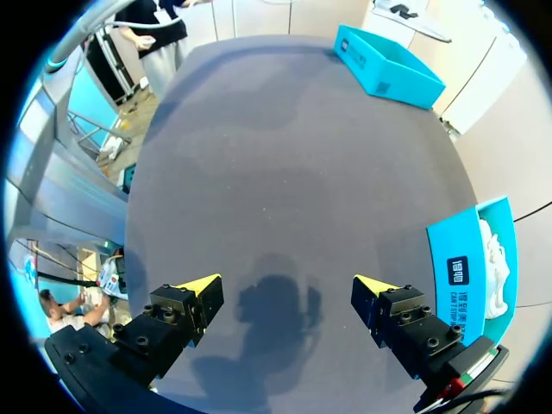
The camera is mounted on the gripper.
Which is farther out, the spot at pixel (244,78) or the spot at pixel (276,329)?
spot at pixel (244,78)
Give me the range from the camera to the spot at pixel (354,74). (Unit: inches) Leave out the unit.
17.7
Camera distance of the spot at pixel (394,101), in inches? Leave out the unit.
17.1
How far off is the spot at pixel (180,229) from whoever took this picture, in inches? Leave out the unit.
11.2
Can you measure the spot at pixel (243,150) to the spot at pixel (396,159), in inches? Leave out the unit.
13.4
